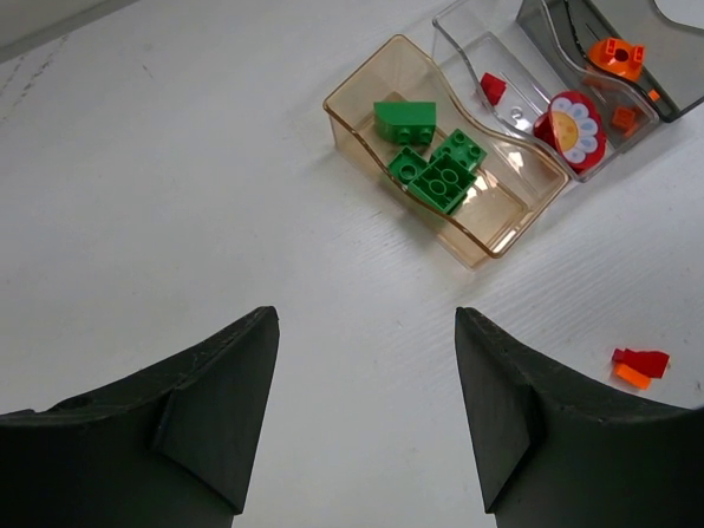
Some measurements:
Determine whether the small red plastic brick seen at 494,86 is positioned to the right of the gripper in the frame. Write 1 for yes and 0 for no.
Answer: 1
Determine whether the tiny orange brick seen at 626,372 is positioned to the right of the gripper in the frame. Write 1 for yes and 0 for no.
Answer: 1
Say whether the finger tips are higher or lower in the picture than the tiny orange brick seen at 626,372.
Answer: higher
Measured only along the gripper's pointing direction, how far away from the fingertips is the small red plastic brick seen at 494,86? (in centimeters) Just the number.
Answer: 26.7
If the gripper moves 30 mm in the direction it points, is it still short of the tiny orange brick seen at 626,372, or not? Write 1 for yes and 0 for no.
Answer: 1
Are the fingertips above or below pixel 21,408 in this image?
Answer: above
